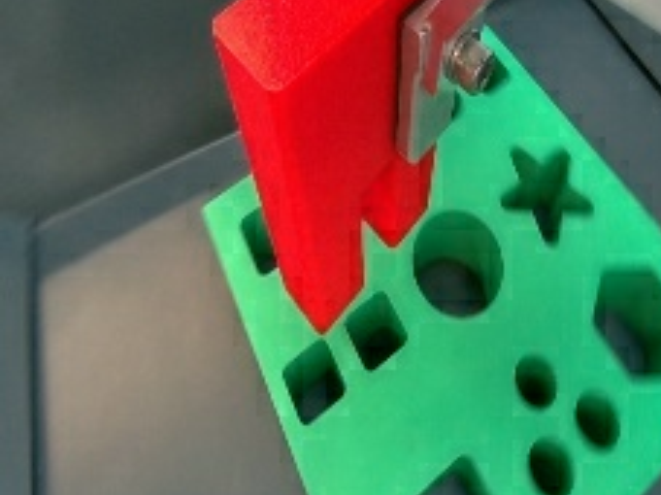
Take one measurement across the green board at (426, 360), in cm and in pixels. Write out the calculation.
Physical size ≈ 23.0 cm
Edge pixels: (289, 442), (654, 225)
Apparent size = √((654 − 289)² + (442 − 225)²) = 425 px
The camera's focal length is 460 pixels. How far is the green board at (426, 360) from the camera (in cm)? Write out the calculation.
Depth = focal length × physical size ÷ apparent size = 460 × 23.0 ÷ 425 = 24.9 cm
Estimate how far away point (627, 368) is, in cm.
28.1
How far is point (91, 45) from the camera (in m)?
0.306
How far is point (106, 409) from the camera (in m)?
0.286
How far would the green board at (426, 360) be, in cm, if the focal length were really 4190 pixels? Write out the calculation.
Depth = focal length × physical size ÷ apparent size = 4190 × 23.0 ÷ 425 = 226.8 cm
